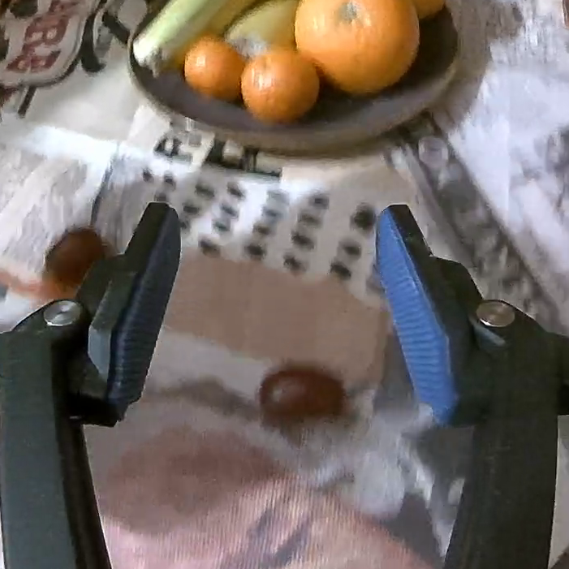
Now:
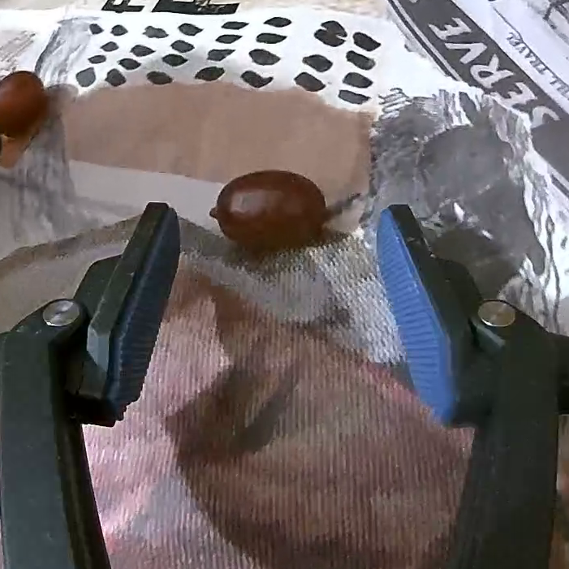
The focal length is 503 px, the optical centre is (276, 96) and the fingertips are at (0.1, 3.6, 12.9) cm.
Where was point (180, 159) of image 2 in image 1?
[225, 335]
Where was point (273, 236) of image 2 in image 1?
[300, 415]
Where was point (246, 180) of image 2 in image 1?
[282, 373]
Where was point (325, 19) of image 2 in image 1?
[360, 200]
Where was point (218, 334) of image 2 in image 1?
[253, 485]
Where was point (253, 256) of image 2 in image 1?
[284, 427]
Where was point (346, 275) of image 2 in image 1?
[355, 447]
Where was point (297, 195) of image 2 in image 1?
[323, 386]
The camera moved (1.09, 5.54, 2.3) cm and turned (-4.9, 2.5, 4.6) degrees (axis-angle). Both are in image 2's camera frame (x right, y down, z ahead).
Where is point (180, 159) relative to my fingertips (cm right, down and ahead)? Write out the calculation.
Match in image 1: (225, 335)
Lens distortion: too large to triangulate
Depth by eye ≈ 15.5 cm
Right of the camera = (x - centre x) * depth / focal length = (180 - 276) * 15.5 / 503 = -3.0 cm
Down from the camera = (y - centre y) * depth / focal length = (159 - 96) * 15.5 / 503 = 1.9 cm
From the fingertips = (right, down, depth) - fingertips = (-3.0, 1.9, 15.5) - (0.1, 3.6, 12.9) = (-3.1, -1.7, 2.6) cm
Would closing now pinch that exact spot? no
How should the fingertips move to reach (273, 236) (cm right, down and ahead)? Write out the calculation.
Match in image 1: (300, 415)
Lens distortion: too large to triangulate
Depth by eye ≈ 12.1 cm
Right of the camera = (x - centre x) * depth / focal length = (273 - 276) * 12.1 / 503 = -0.1 cm
Down from the camera = (y - centre y) * depth / focal length = (236 - 96) * 12.1 / 503 = 3.4 cm
From the fingertips = (right, down, depth) - fingertips = (-0.1, 3.4, 12.1) - (0.1, 3.6, 12.9) = (-0.2, -0.2, -0.8) cm
Would closing now pinch that exact spot? yes
